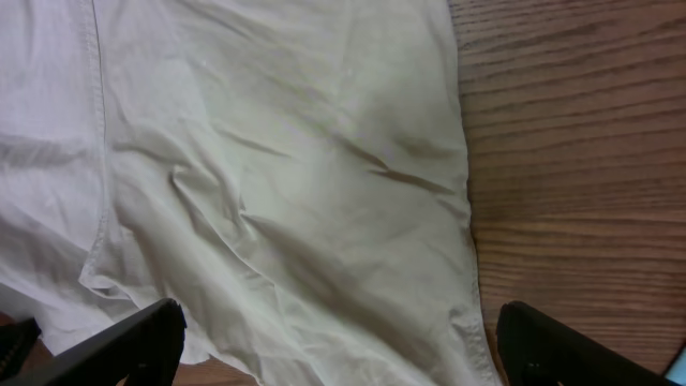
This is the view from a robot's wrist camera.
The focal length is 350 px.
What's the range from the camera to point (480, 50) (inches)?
8.6 in.
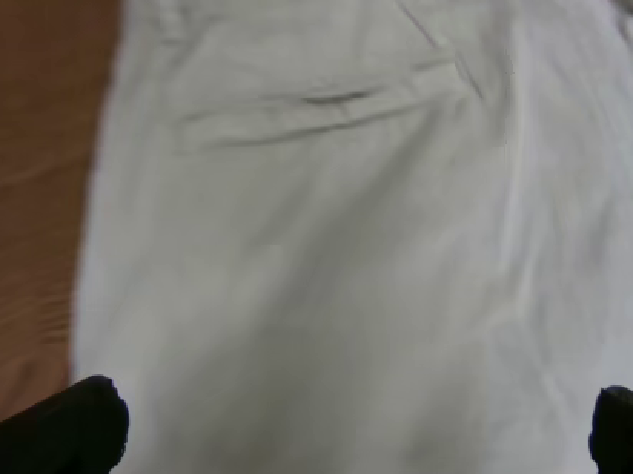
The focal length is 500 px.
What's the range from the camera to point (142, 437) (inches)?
9.5 in.
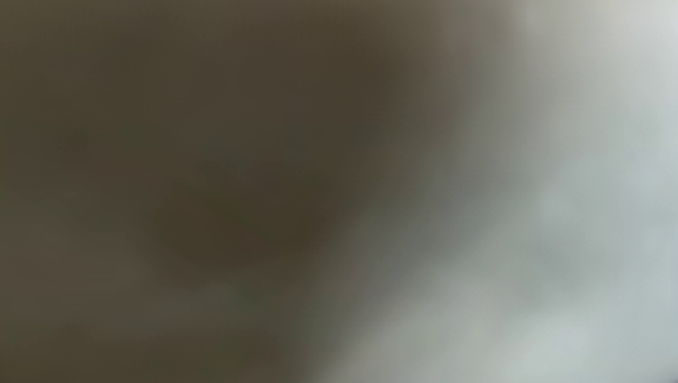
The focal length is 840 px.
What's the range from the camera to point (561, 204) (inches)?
4.0 in.
